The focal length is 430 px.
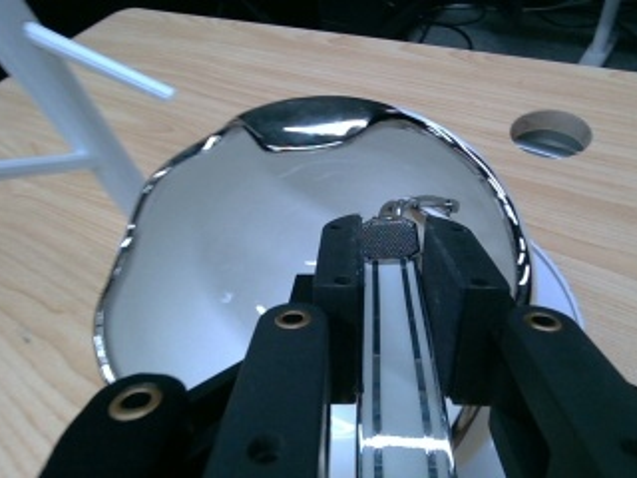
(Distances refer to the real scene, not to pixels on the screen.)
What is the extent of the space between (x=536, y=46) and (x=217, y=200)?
61.89 inches

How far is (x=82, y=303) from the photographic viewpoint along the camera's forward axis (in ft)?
0.88

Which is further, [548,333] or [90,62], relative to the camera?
[90,62]

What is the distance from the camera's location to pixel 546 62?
314 millimetres

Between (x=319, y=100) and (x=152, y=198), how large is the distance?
6.7 centimetres

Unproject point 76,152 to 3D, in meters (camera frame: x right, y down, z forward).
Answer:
(-0.107, -0.039, 0.203)

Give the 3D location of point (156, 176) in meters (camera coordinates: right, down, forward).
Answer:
(-0.054, -0.021, 0.152)

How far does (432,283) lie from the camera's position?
0.09 m

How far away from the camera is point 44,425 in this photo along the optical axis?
222 mm

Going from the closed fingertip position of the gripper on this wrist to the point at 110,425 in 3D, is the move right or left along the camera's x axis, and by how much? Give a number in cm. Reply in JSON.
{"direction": "left", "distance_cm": 4.5}

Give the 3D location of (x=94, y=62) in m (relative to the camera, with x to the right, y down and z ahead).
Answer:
(-0.085, -0.068, 0.174)

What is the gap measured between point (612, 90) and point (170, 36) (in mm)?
437

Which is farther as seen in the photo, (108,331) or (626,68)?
(626,68)

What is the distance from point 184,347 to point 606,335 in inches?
7.05

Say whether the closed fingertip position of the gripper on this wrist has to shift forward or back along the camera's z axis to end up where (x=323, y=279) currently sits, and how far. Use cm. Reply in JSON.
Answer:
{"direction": "back", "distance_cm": 3.1}

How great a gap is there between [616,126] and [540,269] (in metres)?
0.14

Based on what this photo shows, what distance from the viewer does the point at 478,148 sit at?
27.3 cm

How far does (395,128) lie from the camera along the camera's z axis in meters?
0.13

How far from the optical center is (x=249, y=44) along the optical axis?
436 millimetres

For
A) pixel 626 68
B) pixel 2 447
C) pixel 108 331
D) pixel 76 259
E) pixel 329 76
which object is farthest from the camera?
pixel 626 68

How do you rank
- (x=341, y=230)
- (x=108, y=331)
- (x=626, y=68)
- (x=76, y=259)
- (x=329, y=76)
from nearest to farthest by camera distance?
1. (x=341, y=230)
2. (x=108, y=331)
3. (x=76, y=259)
4. (x=329, y=76)
5. (x=626, y=68)

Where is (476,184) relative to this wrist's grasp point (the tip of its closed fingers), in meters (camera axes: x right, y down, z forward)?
(0.027, -0.023, 0.012)

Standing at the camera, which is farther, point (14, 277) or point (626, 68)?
point (626, 68)

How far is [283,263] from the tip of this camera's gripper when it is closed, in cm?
9.2

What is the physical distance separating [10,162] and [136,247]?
0.06m

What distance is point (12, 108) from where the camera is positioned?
1.493 feet

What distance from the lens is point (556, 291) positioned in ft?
0.61
